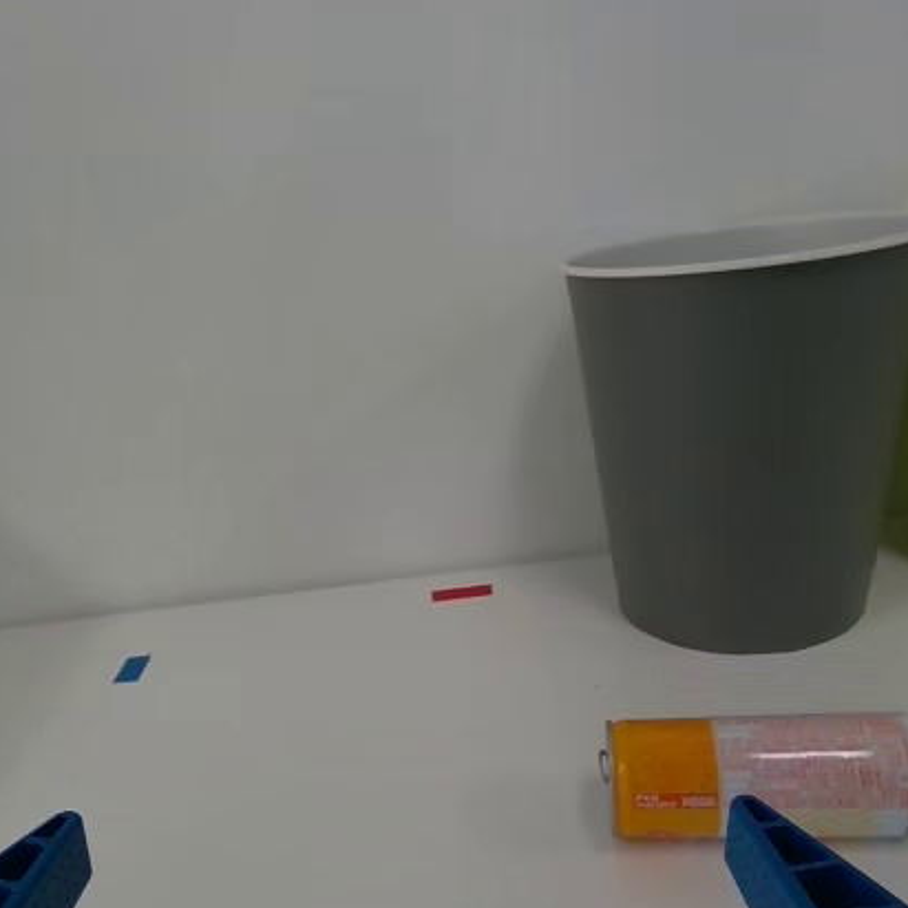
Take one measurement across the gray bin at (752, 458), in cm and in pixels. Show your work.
Actual span ≈ 16.9 cm
Edge pixels: (595, 461), (899, 421)
Span in the image = sqrt((899 - 595)^2 + (461 - 421)^2) = 307 px
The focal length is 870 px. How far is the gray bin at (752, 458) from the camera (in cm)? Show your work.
Distance from the camera = focal length * actual span / span in the image = 870 * 16.9 / 307 = 47.9 cm
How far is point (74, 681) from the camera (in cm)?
62.0
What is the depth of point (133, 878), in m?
0.423
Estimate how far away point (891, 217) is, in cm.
50.5
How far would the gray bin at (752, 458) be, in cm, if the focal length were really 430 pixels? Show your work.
Distance from the camera = focal length * actual span / span in the image = 430 * 16.9 / 307 = 23.7 cm
